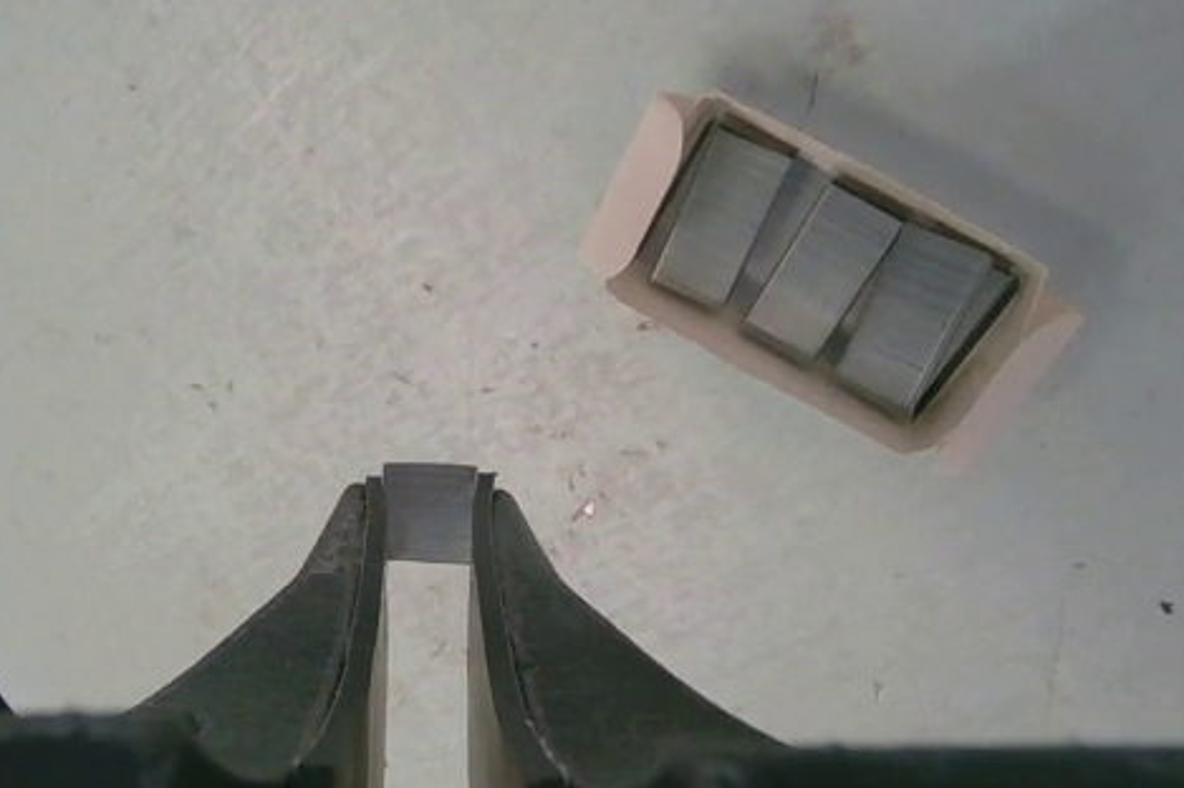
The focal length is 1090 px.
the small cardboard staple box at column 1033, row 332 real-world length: 2.6 inches
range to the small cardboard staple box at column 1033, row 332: 5.8 inches
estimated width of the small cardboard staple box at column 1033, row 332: 1.4 inches
